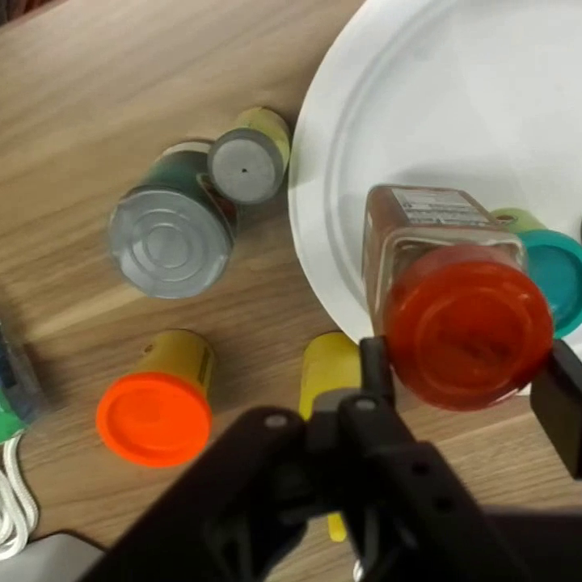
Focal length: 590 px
- What's the grasp width for the lid seen at (x=154, y=411)? No need to be exact.
- 51 mm.
- Give the depth of the lid seen at (x=154, y=411) relative to the camera. No need to be exact.
- 272 mm.
